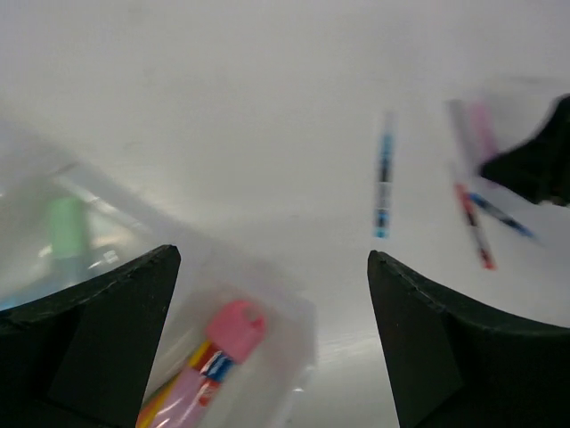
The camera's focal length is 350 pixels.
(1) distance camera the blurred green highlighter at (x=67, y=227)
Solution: I'd estimate 27.5 cm.
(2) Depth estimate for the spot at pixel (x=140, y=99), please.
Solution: Its depth is about 30.6 cm.
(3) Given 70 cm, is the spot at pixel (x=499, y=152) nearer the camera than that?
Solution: yep
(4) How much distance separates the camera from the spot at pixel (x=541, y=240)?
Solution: Close to 50.2 cm.
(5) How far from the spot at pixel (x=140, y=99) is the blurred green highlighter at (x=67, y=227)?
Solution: It comes to 12.5 cm.
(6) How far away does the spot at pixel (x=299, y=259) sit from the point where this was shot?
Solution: It's about 35.3 cm away.
